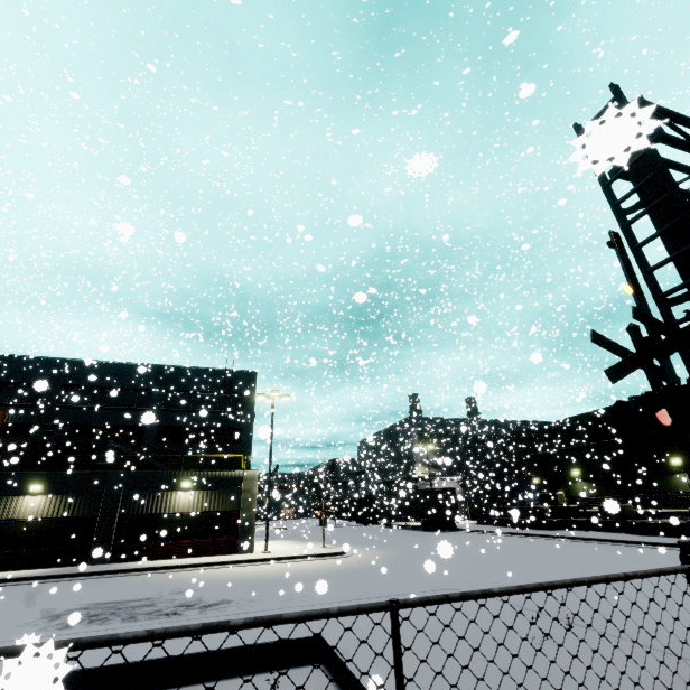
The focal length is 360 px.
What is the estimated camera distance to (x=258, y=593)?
12854mm

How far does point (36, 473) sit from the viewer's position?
21.0 m

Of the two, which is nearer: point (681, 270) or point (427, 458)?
point (681, 270)

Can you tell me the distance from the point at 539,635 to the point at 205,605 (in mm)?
9639

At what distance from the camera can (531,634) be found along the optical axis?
23.3ft

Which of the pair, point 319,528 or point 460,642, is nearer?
point 460,642

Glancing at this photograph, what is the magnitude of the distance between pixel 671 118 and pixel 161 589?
20.6 m

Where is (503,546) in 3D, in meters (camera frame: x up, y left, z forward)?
(-12.92, -10.15, 23.29)

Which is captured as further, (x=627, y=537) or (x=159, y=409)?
(x=159, y=409)

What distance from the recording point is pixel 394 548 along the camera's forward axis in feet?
80.1

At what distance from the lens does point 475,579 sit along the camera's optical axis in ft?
44.7

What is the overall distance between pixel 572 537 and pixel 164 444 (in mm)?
31829

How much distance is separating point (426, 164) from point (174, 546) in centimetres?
2614

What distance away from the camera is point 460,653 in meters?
6.33

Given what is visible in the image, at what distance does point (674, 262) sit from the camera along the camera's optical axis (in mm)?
5672

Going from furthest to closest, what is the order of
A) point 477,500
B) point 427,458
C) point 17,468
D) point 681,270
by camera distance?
point 477,500, point 427,458, point 17,468, point 681,270

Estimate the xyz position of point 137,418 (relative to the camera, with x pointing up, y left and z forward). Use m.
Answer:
(-6.35, 17.96, 30.89)

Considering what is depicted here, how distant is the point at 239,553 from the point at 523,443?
39.7 meters

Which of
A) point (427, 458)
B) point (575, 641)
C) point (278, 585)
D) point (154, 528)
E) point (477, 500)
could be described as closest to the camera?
point (575, 641)

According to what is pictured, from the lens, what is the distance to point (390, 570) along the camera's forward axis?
16185mm

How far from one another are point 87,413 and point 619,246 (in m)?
36.1

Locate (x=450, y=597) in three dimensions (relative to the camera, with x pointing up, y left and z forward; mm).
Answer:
(-1264, -527, 1815)

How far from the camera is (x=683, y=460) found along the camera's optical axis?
566cm
